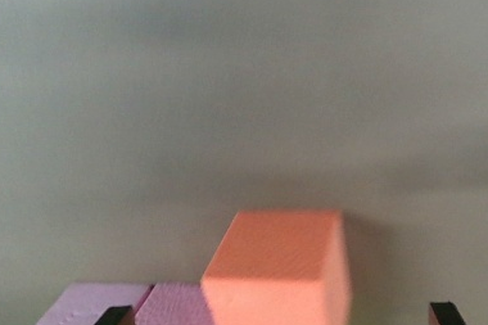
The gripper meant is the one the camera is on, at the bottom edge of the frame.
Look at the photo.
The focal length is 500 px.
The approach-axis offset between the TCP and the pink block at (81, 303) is 15 centimeters.
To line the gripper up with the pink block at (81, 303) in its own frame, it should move 14 centimeters to the left and 7 centimeters down.
